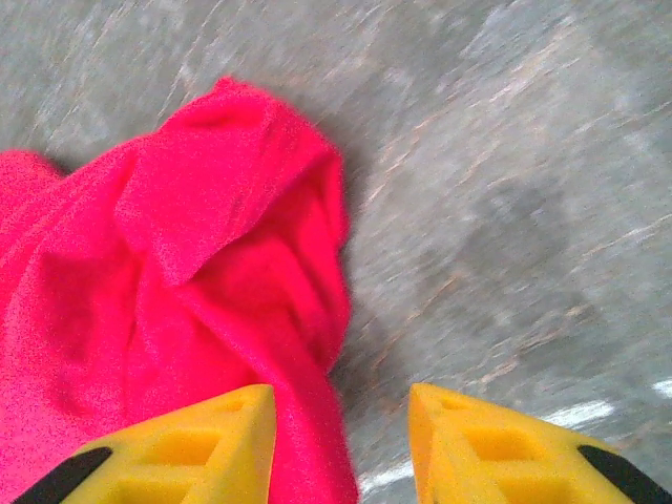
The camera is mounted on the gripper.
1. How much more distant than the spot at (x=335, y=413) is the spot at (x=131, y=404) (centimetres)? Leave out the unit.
3.4
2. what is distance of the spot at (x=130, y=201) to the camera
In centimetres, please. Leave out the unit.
15.2
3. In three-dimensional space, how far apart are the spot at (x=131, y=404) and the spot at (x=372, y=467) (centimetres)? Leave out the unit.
11.6
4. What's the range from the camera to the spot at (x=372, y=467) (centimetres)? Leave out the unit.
18.8
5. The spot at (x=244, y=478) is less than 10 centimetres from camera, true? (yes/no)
Yes
